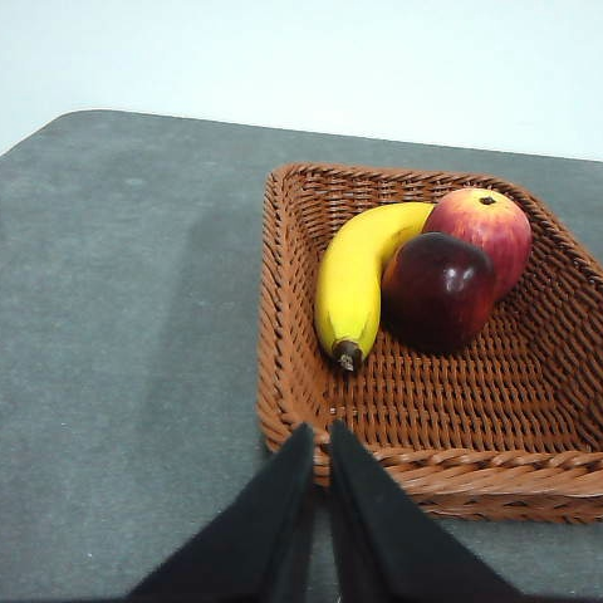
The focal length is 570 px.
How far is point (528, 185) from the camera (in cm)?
62.2
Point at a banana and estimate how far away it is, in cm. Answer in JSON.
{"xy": [357, 278], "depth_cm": 31.4}
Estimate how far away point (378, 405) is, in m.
0.292
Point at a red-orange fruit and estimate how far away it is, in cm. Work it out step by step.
Position in the image: (484, 226)
Opposite edges: (446, 194), (523, 269)
Size in pixels = √((523 - 446)² + (269 - 194)²) = 107 px
Physical size ≈ 6.7 cm
Distance = focal length × physical size / size in pixels = 570 × 6.7 / 107 = 35.7 cm
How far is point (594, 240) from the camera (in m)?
0.516
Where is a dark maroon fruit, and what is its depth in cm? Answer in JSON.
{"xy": [439, 289], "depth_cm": 30.2}
